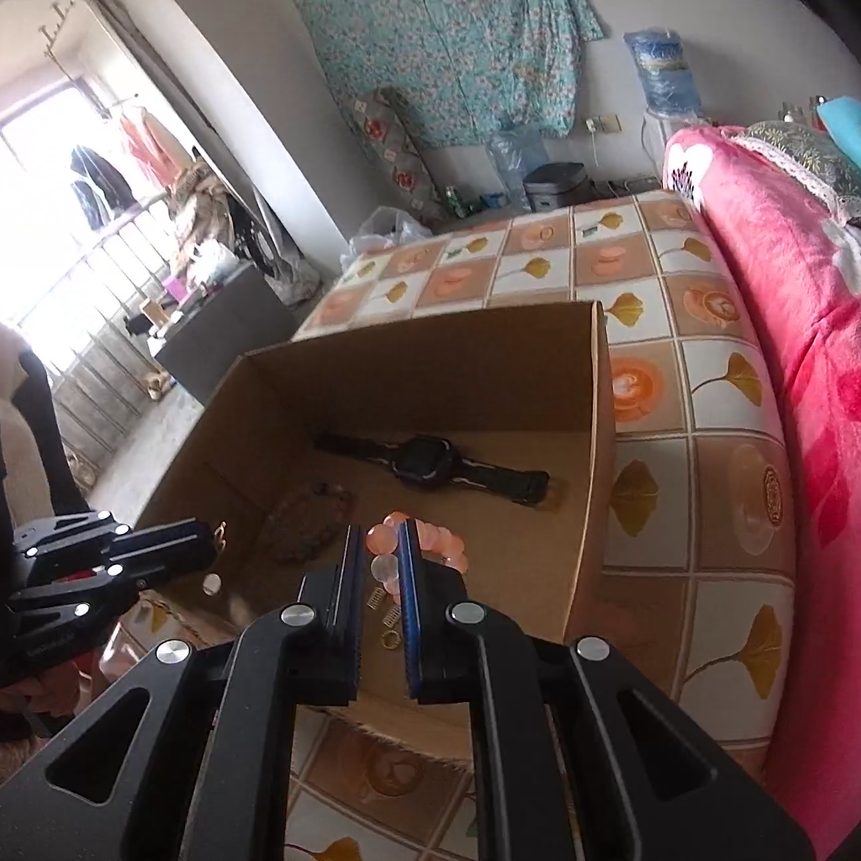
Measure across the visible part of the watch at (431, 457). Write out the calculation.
Physical size ≈ 4.1 cm
Opposite edges: (427, 488), (435, 437)
Apparent size = √((435 - 427)² + (488 - 437)²) = 52 px
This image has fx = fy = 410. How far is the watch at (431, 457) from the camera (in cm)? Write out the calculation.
Distance from the camera = focal length · physical size / apparent size = 410 · 4.1 / 52 = 32.3 cm
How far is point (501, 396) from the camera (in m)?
0.277
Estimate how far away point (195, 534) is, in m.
0.183
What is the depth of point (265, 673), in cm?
6.2
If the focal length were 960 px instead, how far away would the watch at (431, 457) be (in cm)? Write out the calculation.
Distance from the camera = focal length · physical size / apparent size = 960 · 4.1 / 52 = 75.7 cm
